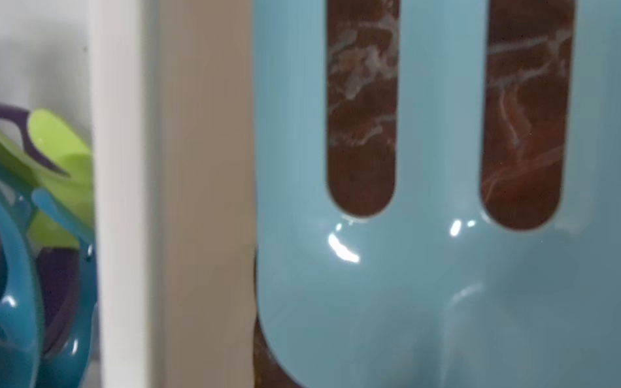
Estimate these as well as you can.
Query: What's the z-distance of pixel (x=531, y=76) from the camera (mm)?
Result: roughly 110 millimeters
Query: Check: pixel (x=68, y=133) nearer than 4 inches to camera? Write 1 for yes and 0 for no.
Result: 0
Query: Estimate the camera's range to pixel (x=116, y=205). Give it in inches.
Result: roughly 2.9 inches
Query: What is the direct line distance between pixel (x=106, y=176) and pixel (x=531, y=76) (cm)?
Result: roughly 10.0 centimeters
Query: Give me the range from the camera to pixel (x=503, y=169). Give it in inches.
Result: roughly 4.6 inches
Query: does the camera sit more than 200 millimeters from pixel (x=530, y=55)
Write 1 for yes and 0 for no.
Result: 0
